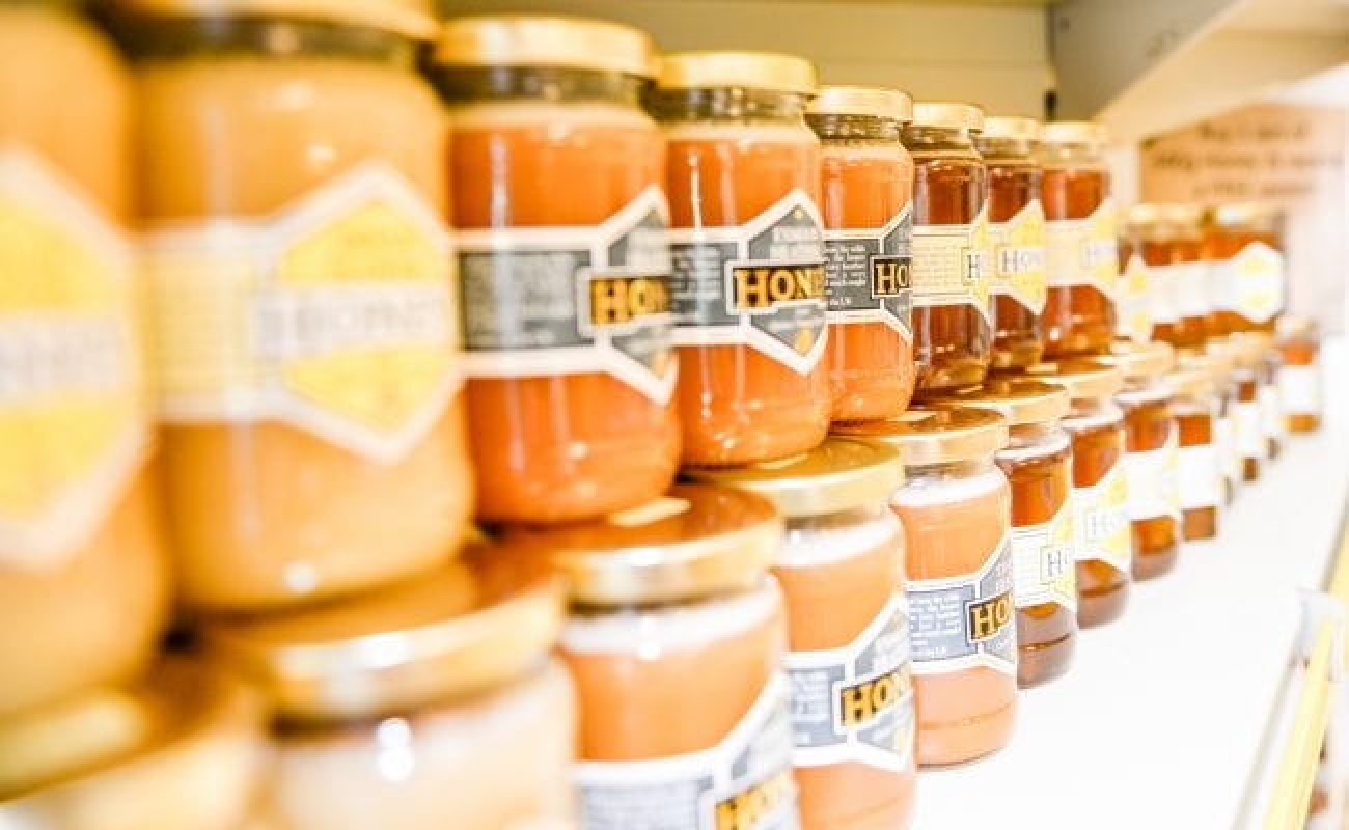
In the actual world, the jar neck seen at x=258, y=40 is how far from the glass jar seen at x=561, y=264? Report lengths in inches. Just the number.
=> 3.7
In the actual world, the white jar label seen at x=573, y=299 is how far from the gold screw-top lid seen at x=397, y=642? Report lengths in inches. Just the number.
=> 4.3
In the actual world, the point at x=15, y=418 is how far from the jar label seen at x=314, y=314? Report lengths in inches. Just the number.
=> 2.8
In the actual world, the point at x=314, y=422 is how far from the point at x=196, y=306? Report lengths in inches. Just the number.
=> 1.3
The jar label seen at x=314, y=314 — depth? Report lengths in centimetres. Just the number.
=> 41.0
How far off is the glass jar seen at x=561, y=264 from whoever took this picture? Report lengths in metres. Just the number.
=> 0.472
